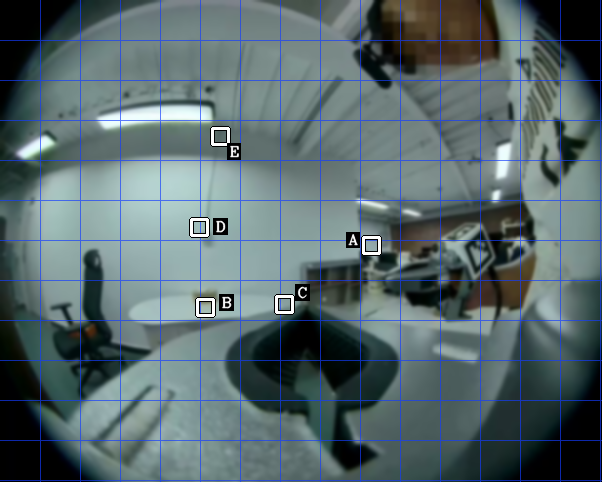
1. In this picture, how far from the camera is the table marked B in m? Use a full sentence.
Looking through the camera, the table marked B is about 0.92m away.
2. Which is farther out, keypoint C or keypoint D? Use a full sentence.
Comparing keypoint C with keypoint D, the object at greater depth is keypoint C.
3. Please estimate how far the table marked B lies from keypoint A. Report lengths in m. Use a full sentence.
The distance from the table marked B to keypoint A is 5.22m.
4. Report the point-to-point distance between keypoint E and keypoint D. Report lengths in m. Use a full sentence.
The distance of keypoint E from keypoint D is about 1.08m.
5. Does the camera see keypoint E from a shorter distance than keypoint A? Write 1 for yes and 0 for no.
1
